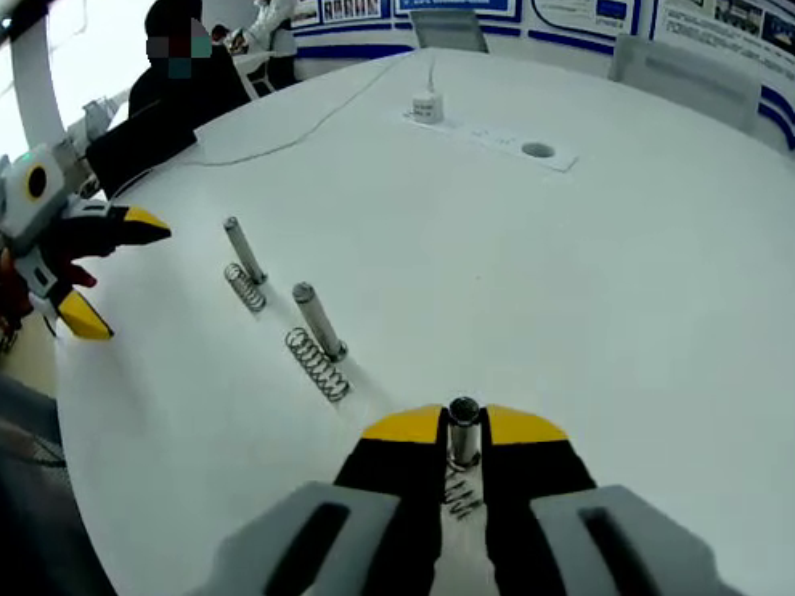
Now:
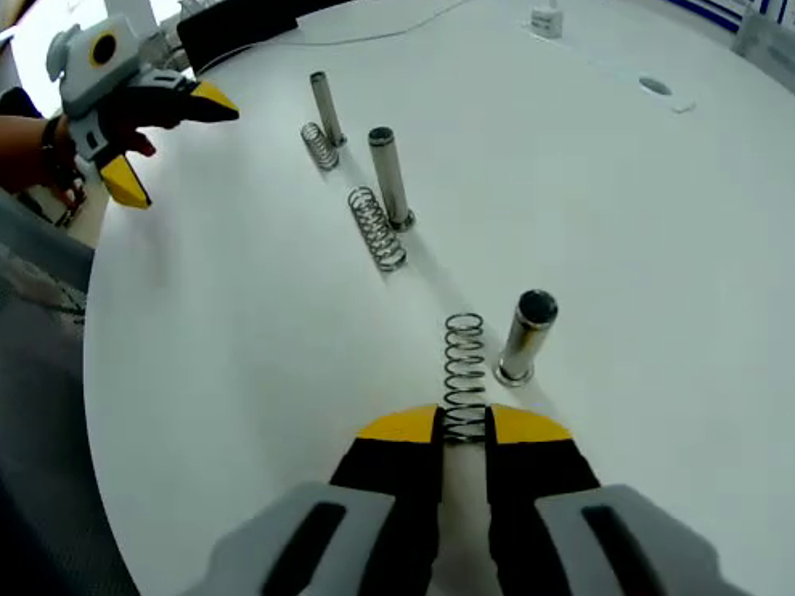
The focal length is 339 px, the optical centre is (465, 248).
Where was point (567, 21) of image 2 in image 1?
[447, 102]
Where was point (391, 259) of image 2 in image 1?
[336, 389]
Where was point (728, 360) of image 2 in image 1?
[650, 392]
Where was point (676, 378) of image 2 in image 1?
[605, 422]
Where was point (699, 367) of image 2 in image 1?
[624, 406]
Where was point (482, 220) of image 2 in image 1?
[404, 336]
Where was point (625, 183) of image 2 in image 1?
[523, 265]
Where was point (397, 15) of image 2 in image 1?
[288, 121]
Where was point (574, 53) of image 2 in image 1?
[457, 136]
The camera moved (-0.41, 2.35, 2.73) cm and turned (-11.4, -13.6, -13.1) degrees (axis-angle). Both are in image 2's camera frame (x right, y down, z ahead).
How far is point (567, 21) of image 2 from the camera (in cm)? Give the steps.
In image 1: (447, 102)
Lens distortion: too large to triangulate
Depth ~ 44.4 cm
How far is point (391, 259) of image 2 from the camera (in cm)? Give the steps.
In image 1: (336, 389)
Lens distortion: too large to triangulate
Depth ~ 16.5 cm
